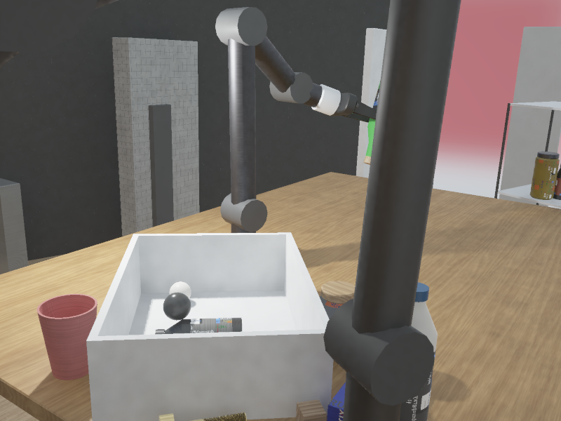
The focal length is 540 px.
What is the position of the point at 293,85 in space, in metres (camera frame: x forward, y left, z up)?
(1.251, -0.030, 0.287)

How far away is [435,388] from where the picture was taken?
0.778m

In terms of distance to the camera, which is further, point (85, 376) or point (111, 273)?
point (111, 273)

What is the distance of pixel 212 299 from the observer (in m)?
1.031

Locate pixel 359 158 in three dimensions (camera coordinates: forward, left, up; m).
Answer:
(2.871, -0.417, 0.273)

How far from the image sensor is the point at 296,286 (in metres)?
0.924

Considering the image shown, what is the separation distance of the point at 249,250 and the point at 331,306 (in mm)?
279

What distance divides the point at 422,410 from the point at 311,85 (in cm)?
82.8

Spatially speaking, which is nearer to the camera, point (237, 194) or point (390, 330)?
point (390, 330)

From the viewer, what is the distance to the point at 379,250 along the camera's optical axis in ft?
1.668

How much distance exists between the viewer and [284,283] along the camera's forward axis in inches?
42.37

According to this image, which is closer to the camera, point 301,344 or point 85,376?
point 301,344

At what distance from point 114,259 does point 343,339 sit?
804mm

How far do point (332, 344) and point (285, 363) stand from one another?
138mm

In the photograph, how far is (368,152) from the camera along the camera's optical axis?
138.9 centimetres

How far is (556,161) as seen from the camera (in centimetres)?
176.4

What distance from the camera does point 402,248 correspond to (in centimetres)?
50.3
